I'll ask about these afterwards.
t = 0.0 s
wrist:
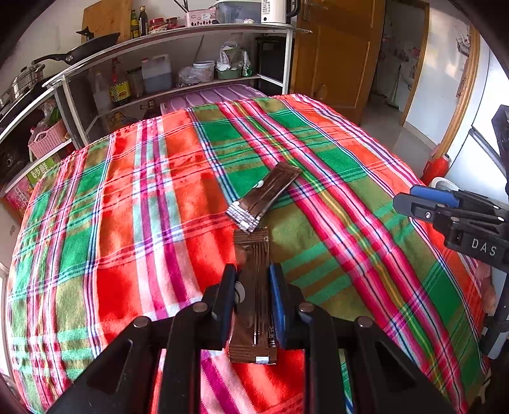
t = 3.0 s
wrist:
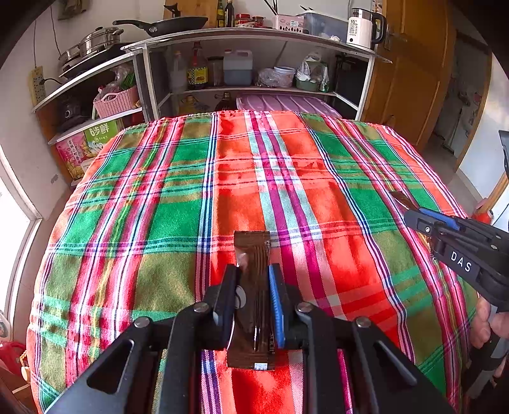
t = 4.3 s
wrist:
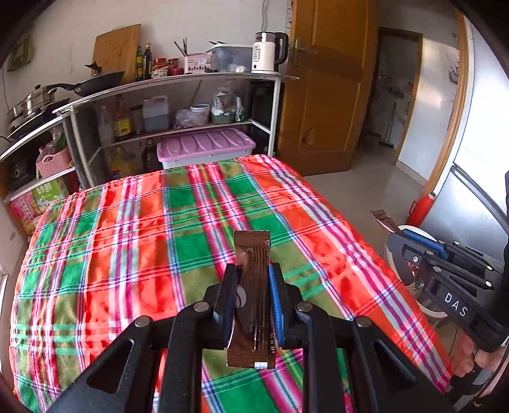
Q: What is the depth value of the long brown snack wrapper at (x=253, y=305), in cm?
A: ~9.7 centimetres.
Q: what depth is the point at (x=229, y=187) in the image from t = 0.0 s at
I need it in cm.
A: ~17.3 centimetres.
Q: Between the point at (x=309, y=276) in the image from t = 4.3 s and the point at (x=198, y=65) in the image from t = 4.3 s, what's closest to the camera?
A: The point at (x=309, y=276) in the image from t = 4.3 s.
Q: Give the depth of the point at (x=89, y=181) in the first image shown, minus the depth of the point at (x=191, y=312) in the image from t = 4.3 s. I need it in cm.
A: 11.0 centimetres.
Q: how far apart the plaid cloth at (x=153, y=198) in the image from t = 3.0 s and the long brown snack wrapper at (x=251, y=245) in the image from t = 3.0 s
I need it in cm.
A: ~11.0 centimetres.
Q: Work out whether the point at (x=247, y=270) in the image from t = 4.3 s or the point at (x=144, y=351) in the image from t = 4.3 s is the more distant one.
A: The point at (x=247, y=270) in the image from t = 4.3 s.
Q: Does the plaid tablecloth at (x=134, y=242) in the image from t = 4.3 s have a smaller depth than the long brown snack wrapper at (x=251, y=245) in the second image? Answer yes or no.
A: No.
